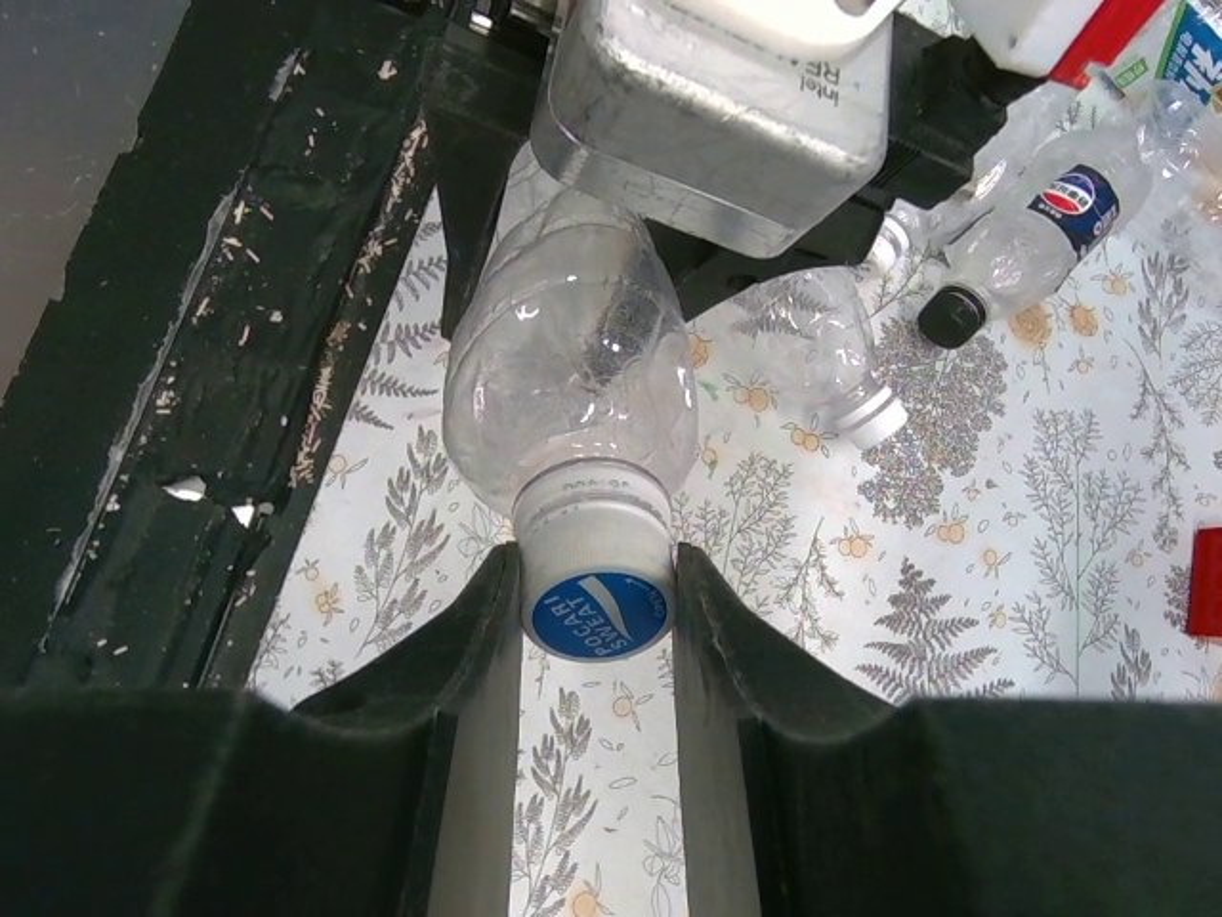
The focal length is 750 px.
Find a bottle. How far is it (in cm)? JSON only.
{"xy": [569, 383], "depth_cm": 15.8}
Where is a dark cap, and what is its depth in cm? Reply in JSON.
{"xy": [951, 316], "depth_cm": 39.5}
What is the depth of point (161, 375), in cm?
34.9
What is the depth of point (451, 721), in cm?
6.7
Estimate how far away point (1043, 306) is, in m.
0.449
